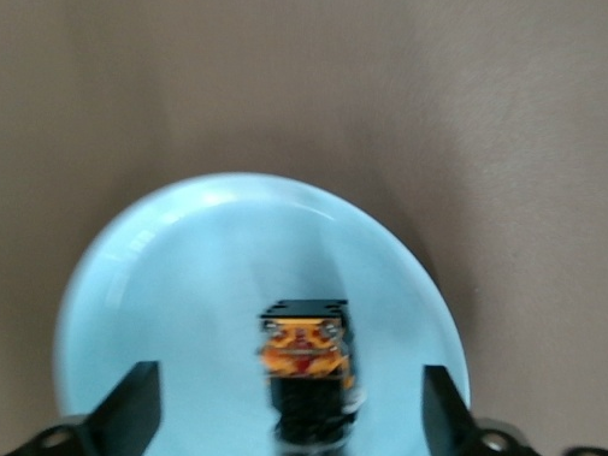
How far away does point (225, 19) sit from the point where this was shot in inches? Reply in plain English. From the lens, point (225, 19) is about 8.0 inches away.
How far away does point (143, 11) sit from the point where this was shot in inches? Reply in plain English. From the lens, point (143, 11) is about 8.3 inches away.
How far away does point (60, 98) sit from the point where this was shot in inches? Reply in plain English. From the lens, point (60, 98) is about 9.0 inches away.
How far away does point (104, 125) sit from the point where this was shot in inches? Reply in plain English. From the lens, point (104, 125) is about 8.8 inches away.
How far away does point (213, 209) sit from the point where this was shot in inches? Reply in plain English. From the lens, point (213, 209) is about 8.1 inches away.
